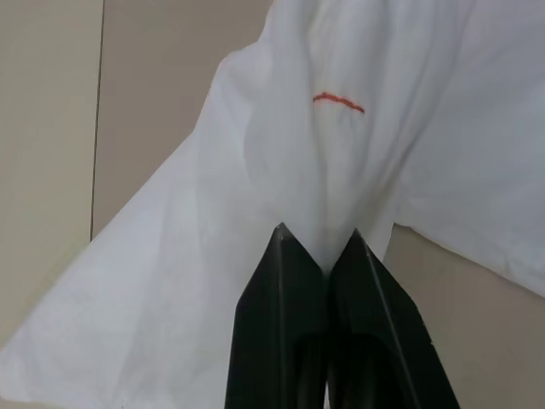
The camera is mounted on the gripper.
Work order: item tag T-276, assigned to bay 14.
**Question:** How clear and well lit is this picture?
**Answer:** The picture is slightly soft, with fairly even, muted lighting.

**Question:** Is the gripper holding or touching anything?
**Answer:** The gripper's jaws appear to be pinching or touching a white cloth.

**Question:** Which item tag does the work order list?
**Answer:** The work order lists item tag T-276.

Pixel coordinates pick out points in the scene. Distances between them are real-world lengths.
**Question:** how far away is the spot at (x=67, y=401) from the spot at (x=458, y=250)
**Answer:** 19.2 centimetres

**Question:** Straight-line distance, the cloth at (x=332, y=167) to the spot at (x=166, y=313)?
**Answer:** 9.5 centimetres

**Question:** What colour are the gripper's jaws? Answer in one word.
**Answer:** Black

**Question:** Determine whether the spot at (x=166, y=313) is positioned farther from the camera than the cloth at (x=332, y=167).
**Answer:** yes

